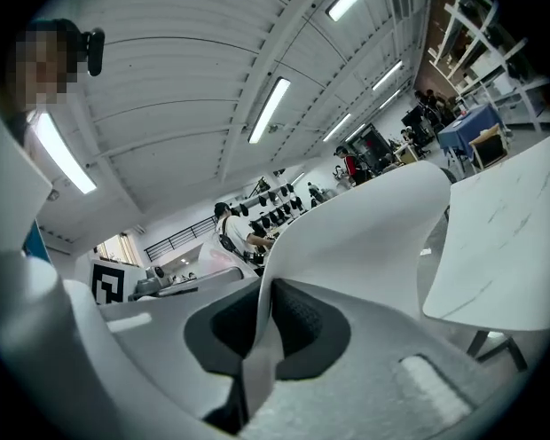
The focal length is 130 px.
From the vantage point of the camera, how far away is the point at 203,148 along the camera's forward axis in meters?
1.999

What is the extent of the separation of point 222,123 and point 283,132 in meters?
1.694

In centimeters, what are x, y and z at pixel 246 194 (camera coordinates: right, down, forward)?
(-100.8, -88.1, 453.9)

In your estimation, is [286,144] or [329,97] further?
[286,144]

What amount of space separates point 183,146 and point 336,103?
377.9cm

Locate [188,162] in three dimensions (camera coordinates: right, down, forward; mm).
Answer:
(-1592, -1036, 2066)

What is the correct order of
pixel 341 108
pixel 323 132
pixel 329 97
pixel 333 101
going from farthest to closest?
pixel 323 132
pixel 341 108
pixel 333 101
pixel 329 97

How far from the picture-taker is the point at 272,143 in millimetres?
3087

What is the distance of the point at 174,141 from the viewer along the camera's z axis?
4.891ft

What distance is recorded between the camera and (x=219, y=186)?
3.104 meters

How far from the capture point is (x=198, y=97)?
3.647 feet

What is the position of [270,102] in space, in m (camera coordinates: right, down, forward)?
(-0.062, -1.584, 1.429)

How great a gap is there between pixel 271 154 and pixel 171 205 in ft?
9.668

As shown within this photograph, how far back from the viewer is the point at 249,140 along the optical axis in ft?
6.576

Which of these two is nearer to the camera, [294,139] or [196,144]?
[196,144]

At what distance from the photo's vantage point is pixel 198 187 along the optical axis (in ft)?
9.339

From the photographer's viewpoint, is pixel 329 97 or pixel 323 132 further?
pixel 323 132

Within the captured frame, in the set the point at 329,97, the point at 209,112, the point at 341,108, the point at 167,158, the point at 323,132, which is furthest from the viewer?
the point at 323,132

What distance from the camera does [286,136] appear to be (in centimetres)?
312.2

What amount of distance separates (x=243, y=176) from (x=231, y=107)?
6.447 ft

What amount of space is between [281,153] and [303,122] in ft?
3.763

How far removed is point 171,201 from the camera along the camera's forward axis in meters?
2.523

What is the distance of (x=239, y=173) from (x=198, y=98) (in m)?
2.307
